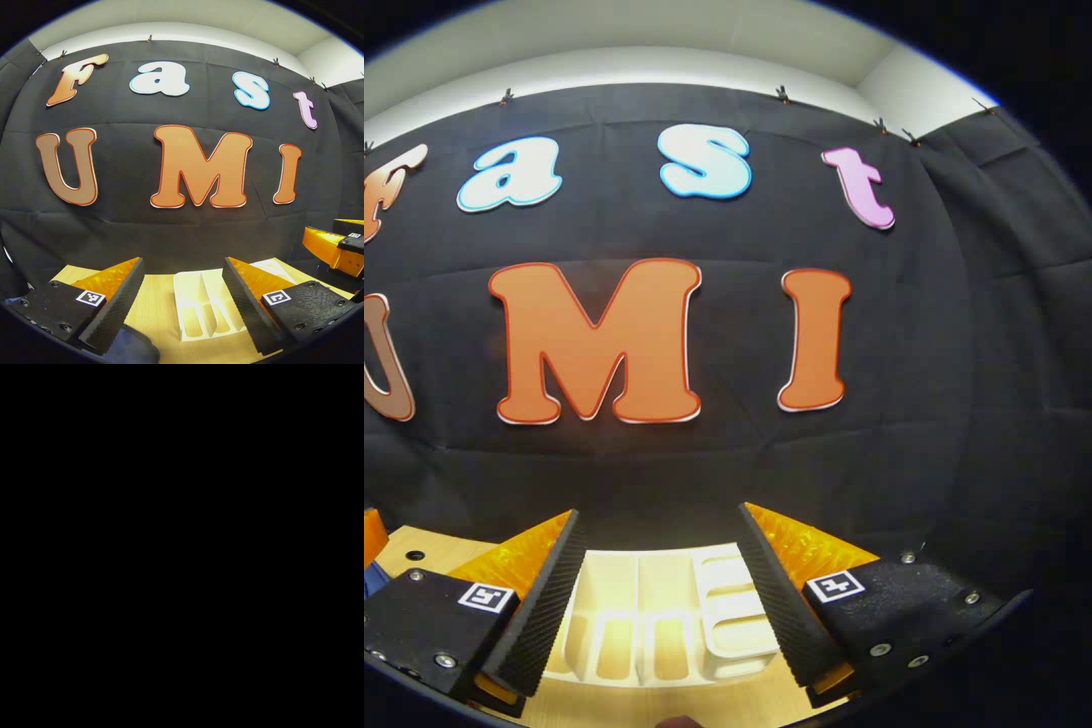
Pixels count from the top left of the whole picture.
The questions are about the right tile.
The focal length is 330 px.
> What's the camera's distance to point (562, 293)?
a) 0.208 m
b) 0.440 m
b
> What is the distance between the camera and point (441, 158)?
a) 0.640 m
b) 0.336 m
b
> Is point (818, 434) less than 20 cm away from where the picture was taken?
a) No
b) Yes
a
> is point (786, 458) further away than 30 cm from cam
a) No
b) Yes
b
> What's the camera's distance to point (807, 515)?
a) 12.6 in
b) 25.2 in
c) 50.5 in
b
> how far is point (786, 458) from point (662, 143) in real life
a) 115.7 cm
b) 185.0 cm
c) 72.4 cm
c
